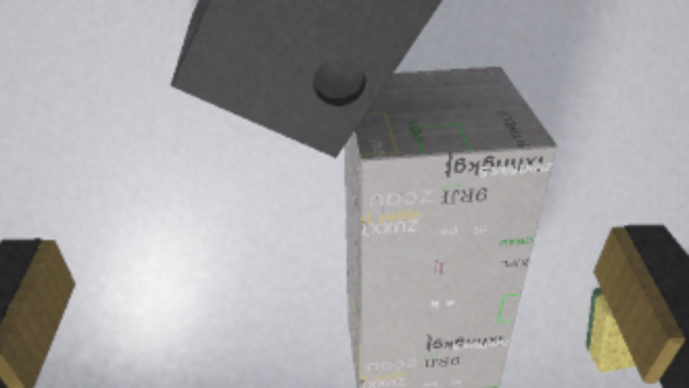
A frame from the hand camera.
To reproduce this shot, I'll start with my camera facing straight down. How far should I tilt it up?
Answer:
38 deg
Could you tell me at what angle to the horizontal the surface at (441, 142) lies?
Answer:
89 deg
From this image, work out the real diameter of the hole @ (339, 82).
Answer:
2.0 cm
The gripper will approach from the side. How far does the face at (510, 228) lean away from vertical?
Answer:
90 deg
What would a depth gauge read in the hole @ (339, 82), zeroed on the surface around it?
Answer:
0.7 cm
